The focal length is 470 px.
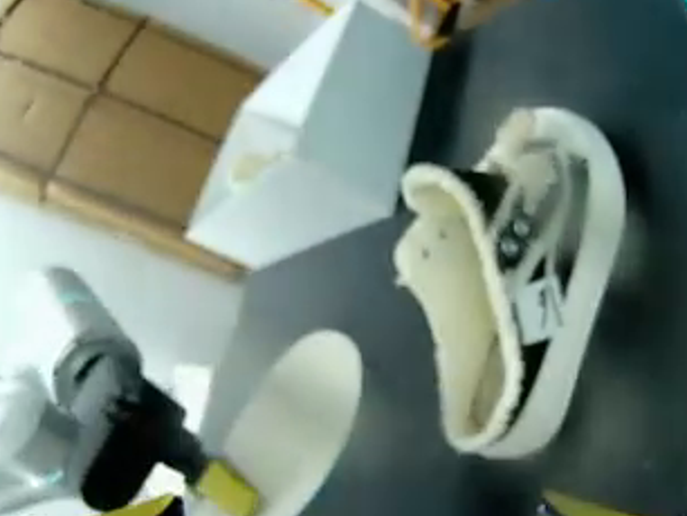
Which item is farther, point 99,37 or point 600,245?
point 99,37

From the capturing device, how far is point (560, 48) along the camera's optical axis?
0.42m

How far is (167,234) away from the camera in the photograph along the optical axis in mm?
1453

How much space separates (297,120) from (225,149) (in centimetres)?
14.2

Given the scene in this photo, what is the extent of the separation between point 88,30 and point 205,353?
1.28 meters

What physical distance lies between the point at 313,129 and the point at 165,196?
1112mm

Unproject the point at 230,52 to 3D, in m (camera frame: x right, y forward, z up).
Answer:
(-0.438, 1.704, 0.810)

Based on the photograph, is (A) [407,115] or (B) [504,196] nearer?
(B) [504,196]

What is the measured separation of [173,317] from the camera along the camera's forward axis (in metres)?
1.56

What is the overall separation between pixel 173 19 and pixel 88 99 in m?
0.57

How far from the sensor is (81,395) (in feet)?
1.10

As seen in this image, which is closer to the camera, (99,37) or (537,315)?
(537,315)

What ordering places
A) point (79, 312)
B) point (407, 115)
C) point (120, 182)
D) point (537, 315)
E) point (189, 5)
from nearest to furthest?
point (537, 315) → point (79, 312) → point (407, 115) → point (120, 182) → point (189, 5)

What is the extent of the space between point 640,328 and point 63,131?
5.282 ft

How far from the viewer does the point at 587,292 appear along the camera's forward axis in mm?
277

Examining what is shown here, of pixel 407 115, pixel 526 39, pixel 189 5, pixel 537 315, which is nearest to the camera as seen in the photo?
pixel 537 315

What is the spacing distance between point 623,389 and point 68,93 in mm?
1695

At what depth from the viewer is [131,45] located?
150.3 centimetres

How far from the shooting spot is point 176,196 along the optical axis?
4.883 feet

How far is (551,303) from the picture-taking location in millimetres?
264

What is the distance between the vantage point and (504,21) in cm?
53.1

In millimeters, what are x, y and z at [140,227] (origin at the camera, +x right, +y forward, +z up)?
(-638, 1413, 113)

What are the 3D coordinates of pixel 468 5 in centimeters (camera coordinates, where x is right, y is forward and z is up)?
(59.7, 211.8, 130.1)
